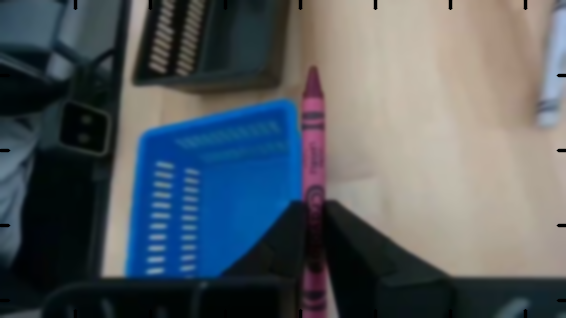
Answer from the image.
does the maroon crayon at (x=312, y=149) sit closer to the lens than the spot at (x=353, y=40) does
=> Yes.
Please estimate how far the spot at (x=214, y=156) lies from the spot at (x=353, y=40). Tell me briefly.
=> approx 0.130 metres
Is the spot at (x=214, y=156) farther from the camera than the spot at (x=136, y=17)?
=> No.
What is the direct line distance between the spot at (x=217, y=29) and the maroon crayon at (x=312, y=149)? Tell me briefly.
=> My estimate is 0.222 metres.
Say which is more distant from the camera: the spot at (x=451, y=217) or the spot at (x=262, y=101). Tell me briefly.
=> That would be the spot at (x=262, y=101).
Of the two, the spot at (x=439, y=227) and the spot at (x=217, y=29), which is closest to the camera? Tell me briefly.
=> The spot at (x=439, y=227) is nearer the lens.
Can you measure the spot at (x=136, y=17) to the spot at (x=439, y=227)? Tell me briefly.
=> Straight line: 0.354 metres.
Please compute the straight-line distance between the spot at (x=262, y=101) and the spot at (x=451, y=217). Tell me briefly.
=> About 0.153 metres, straight-line.
